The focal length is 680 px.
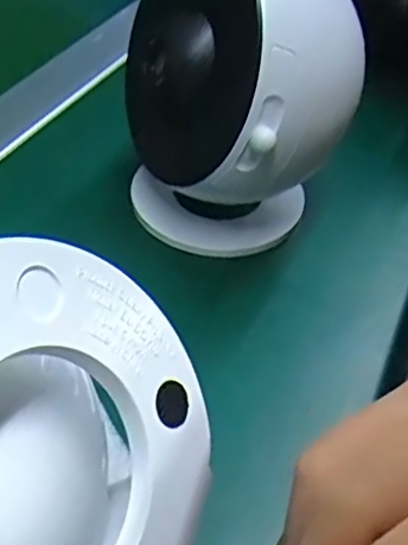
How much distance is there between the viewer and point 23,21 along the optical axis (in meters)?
1.143

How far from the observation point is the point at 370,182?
0.345m

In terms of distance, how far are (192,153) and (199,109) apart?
0.065ft

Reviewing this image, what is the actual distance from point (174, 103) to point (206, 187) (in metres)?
0.036

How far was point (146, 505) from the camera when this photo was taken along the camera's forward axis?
0.443 ft

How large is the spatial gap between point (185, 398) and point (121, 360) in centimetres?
2.0

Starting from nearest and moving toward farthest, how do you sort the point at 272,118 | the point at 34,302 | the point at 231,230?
the point at 34,302 < the point at 272,118 < the point at 231,230

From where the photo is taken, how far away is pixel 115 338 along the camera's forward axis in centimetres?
13.6

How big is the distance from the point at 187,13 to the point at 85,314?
0.596 ft

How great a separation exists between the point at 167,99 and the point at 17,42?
99.1 centimetres

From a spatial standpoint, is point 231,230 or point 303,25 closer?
point 303,25

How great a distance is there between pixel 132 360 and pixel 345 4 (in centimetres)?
20.4

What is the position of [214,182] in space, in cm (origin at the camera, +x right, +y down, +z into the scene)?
(0.4, -3.6, 27.7)

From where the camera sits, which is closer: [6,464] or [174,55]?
[6,464]

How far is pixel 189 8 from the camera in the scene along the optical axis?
275 mm

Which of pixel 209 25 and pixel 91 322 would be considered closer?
pixel 91 322

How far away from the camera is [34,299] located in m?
0.123

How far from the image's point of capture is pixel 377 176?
346mm

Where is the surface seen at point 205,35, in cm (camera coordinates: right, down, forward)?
(0.1, -9.1, 26.9)

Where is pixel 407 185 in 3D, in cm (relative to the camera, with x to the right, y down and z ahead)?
(10.2, -4.3, 34.9)

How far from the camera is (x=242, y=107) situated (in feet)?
0.859

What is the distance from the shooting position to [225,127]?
273mm

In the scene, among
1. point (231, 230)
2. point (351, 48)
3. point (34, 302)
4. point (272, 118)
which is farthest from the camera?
point (231, 230)
